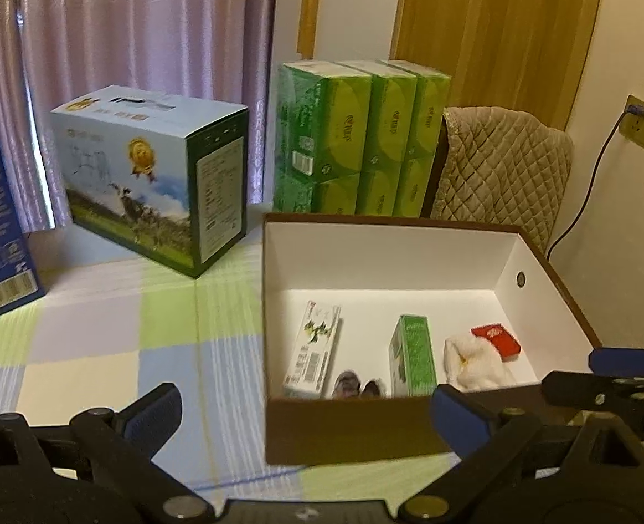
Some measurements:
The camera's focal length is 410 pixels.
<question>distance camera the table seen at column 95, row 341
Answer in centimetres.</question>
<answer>About 42.9 centimetres.</answer>
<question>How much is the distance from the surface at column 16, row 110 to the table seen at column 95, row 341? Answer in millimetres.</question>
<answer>Around 1137 millimetres.</answer>
